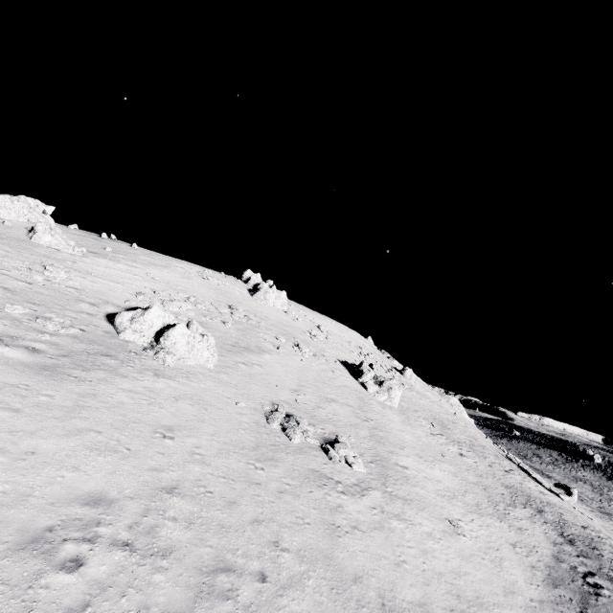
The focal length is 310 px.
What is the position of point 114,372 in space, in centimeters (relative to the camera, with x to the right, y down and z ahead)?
(-1013, 346, 1617)

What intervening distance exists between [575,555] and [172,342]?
97.9ft

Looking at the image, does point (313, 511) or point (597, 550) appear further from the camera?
point (597, 550)

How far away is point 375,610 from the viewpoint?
1027cm

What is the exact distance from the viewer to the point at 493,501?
78.0ft

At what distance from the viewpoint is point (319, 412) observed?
2386 centimetres

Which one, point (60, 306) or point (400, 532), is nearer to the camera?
point (400, 532)

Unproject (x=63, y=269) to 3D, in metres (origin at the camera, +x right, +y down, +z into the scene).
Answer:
(-19.92, -3.02, 25.14)

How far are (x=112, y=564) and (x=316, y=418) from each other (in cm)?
1598

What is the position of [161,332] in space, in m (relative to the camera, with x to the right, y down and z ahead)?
(-10.23, 1.86, 21.61)

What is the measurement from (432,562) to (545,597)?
681 centimetres

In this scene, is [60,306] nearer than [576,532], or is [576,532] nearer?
[60,306]

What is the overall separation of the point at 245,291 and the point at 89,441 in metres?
37.8

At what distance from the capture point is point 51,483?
9.22 m

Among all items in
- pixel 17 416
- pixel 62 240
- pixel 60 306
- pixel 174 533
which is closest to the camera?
pixel 174 533

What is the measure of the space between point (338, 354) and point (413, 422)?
13946 millimetres

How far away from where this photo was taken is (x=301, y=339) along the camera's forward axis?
134 feet

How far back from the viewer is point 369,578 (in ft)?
37.3

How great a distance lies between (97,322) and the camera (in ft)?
67.3

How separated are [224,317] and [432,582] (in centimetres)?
2724

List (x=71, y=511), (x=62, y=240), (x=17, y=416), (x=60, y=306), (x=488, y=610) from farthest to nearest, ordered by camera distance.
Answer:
(x=62, y=240), (x=60, y=306), (x=488, y=610), (x=17, y=416), (x=71, y=511)

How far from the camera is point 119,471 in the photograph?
1070cm

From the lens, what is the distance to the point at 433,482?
22.2 m
